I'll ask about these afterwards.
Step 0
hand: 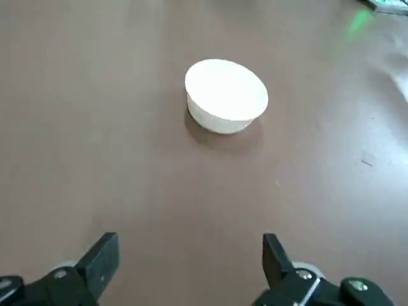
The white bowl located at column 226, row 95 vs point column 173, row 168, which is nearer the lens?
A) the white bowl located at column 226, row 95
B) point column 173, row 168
B

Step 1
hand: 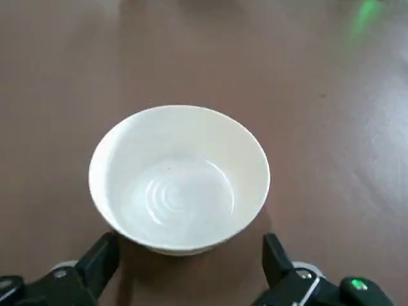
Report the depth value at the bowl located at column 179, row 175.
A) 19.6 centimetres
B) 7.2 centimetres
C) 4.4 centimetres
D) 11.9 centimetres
A

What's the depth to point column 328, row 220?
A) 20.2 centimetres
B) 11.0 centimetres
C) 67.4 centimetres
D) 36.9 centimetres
A

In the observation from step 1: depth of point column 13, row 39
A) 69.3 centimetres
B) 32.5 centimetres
B

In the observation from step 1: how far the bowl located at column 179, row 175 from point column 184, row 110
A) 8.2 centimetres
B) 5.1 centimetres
B

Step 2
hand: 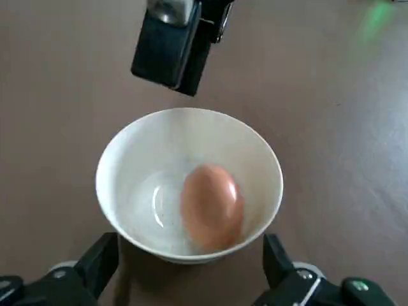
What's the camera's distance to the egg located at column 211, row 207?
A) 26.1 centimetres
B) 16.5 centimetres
B

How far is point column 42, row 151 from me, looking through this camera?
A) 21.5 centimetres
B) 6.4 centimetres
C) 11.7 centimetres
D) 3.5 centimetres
A

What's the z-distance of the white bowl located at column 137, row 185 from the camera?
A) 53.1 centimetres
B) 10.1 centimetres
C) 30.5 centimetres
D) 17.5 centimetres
D

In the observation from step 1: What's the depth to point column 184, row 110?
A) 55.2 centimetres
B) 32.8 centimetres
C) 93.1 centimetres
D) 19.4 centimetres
D

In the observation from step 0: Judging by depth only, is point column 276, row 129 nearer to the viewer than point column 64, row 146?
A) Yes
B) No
B

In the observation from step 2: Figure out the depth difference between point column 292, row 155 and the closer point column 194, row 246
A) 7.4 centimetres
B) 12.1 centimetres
A

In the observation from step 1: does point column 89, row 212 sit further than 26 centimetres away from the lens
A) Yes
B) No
B

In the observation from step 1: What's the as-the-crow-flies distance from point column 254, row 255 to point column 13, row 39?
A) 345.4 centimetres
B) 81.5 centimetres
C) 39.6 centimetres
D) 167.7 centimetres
C

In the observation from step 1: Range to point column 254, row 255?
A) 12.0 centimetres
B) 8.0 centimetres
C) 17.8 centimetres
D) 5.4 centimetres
C

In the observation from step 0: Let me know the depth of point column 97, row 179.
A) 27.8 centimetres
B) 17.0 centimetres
A

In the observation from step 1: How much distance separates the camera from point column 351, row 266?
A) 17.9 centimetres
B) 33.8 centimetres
A

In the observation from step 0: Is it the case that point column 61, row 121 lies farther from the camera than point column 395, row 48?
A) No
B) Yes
A

